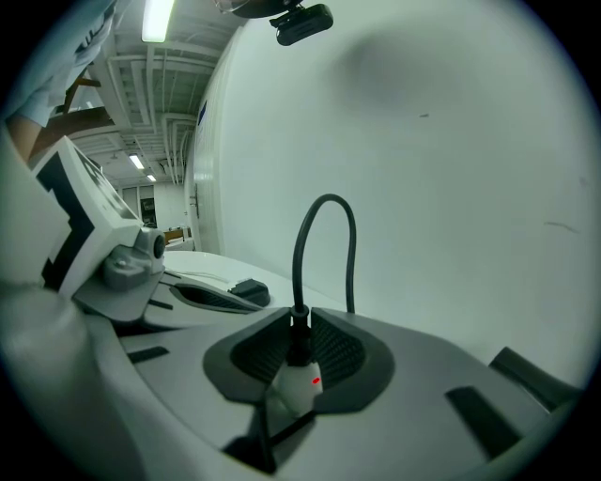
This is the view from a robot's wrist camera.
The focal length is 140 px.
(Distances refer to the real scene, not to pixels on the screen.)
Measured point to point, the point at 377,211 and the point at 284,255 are 8.4 inches apart.
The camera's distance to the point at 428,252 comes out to 4.2 inches.
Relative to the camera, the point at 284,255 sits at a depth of 12.1 inches.
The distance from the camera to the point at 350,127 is 5.9 inches.
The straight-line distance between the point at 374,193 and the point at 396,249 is 2.6 inches.
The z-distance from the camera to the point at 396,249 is 5.2 inches.
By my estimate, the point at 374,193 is 5.7 inches from the camera.
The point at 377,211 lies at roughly 5.7 inches from the camera.
